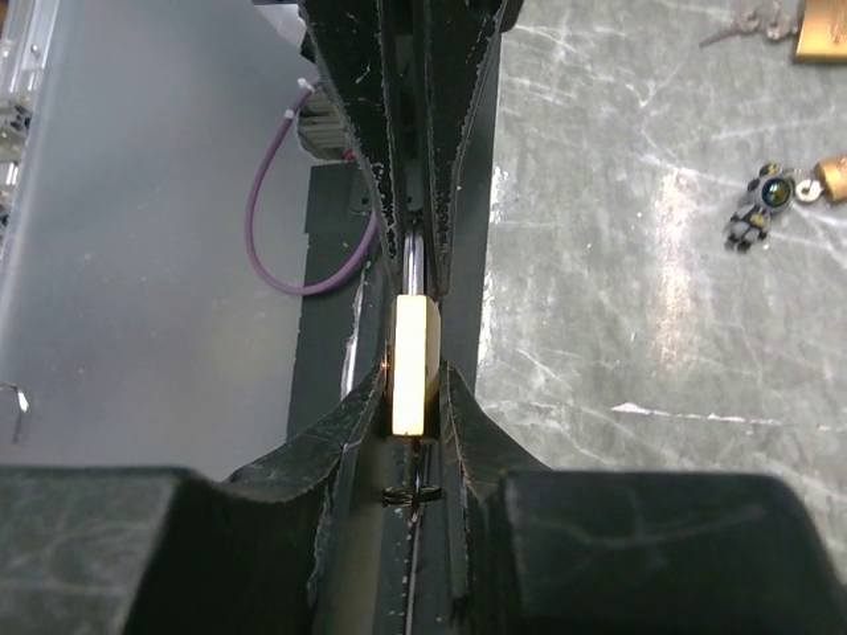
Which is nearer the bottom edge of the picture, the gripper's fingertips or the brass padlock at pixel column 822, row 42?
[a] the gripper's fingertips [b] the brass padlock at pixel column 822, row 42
a
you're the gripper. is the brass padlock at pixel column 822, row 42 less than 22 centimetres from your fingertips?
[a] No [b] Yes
a
